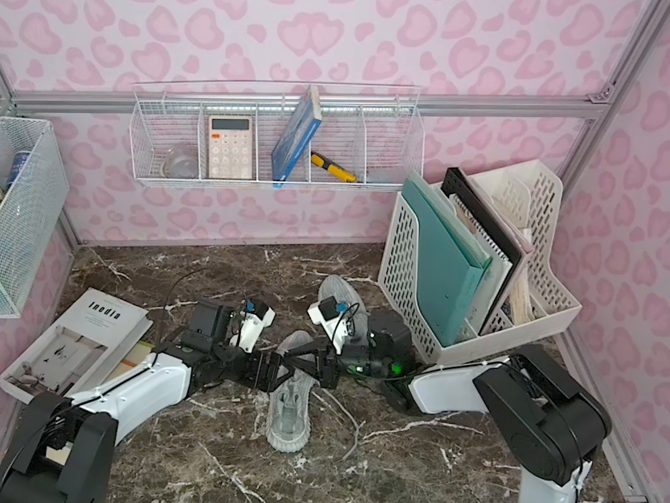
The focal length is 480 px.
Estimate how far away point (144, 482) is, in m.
0.86
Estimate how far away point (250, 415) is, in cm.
93.8
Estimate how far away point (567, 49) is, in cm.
91.2
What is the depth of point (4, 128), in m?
0.92
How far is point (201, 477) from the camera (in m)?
0.86
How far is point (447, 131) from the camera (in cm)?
104.1
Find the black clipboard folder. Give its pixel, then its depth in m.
(456, 181), 0.907 m
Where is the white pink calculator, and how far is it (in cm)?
(230, 137), 96.6 cm
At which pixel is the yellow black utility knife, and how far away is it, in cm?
(315, 157), 100.7 cm
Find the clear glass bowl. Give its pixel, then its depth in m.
(178, 166), 0.957 m
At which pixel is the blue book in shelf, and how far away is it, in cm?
(291, 151), 91.8 cm
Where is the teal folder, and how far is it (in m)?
(453, 258), 0.784 m
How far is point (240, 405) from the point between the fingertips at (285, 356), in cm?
15.7
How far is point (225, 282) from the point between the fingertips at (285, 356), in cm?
34.1
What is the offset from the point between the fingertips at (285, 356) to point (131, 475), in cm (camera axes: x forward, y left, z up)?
-0.9, 27.6, -21.2
